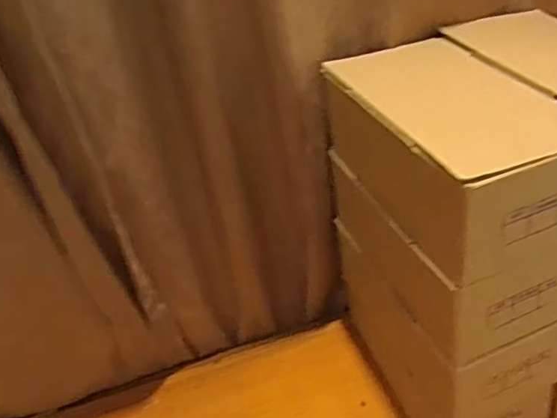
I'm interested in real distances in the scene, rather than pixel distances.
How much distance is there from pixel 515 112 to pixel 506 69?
7.8cm

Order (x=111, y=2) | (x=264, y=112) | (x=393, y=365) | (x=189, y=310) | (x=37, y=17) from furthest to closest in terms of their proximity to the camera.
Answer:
(x=189, y=310), (x=393, y=365), (x=264, y=112), (x=111, y=2), (x=37, y=17)

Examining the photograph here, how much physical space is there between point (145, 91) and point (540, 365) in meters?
0.48

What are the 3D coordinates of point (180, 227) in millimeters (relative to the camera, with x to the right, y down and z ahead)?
(-117, 22, 703)

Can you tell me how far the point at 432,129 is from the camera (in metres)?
0.48

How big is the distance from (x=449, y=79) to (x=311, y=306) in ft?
1.34

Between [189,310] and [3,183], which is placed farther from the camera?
[189,310]

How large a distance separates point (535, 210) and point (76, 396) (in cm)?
65.2

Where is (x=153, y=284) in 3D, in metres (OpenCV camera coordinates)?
(-0.156, 0.094, 0.733)

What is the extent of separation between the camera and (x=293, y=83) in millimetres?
592

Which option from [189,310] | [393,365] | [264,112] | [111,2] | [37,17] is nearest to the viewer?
[37,17]

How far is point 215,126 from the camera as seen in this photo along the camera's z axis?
0.62 meters

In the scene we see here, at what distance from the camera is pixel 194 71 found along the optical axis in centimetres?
56.7

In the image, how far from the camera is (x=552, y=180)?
0.42m

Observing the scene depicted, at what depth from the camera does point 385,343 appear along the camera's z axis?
2.268 ft

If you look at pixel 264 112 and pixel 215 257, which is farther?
pixel 215 257

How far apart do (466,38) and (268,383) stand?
0.49 metres

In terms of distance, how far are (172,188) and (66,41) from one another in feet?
0.69

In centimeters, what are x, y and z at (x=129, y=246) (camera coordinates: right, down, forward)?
(-15.9, 4.1, 63.5)

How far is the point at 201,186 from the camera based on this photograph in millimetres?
683

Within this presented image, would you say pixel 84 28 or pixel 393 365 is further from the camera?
pixel 393 365

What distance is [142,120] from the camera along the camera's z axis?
612 mm

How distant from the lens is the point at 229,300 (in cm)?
78.9
